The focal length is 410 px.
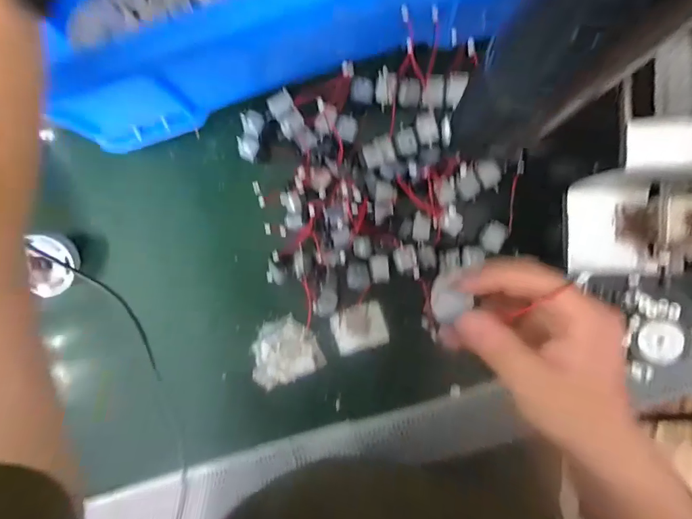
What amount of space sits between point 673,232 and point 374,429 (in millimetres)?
257

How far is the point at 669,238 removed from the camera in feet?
0.850

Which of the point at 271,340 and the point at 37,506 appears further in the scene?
the point at 271,340

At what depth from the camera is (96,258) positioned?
39.3 cm

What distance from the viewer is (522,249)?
14.15 inches

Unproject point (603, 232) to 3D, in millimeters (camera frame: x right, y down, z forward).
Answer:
(167, -18, 283)

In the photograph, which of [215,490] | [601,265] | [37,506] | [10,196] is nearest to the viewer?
[37,506]

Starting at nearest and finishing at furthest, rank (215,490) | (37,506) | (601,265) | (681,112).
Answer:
(37,506) < (681,112) < (601,265) < (215,490)

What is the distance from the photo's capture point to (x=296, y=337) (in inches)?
14.75

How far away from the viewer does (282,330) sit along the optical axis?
37.5cm

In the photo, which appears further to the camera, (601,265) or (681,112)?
(601,265)

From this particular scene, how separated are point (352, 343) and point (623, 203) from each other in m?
0.225

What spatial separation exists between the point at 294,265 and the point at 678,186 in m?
0.273

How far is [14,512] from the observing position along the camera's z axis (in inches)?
6.53

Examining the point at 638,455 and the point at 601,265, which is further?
the point at 601,265

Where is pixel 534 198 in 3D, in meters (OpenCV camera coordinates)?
(0.153, -0.050, 0.351)

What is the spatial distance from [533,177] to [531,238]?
50 millimetres

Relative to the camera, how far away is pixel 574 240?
0.284 m

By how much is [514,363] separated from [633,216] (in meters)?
0.140

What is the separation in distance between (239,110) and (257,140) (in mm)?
32

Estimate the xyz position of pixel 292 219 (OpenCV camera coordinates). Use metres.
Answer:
(-0.048, -0.036, 0.361)

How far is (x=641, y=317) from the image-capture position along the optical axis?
329 mm

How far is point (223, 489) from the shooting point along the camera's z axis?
1.155ft
